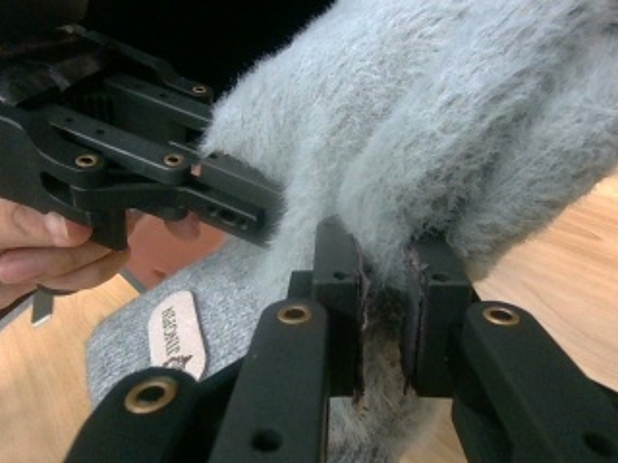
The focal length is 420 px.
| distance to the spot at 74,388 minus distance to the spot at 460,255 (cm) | 27 |
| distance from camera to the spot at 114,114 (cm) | 16 |
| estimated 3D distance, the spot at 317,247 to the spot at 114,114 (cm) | 12 |
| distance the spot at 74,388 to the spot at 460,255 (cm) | 38 |
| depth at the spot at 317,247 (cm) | 9 |
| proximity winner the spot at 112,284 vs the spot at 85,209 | spot at 85,209 |
